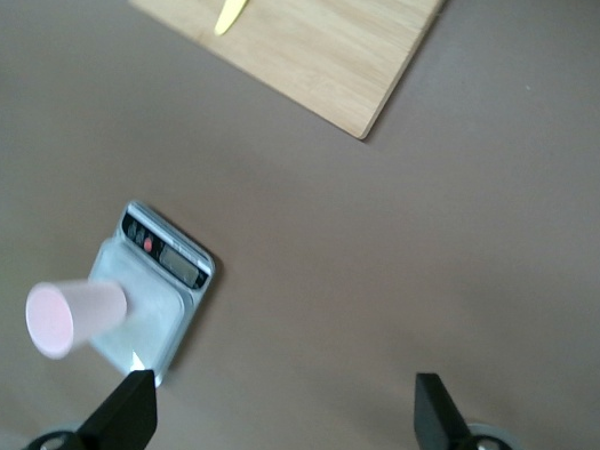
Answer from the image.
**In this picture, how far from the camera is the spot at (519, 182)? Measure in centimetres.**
38.8 cm

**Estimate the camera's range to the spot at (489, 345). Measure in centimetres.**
41.5 cm

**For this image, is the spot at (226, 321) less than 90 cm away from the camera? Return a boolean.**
true

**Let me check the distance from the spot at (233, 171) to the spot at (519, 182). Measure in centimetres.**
29.9 cm

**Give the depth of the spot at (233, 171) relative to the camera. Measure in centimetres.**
50.8 cm

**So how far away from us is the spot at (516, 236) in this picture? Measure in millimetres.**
394 mm

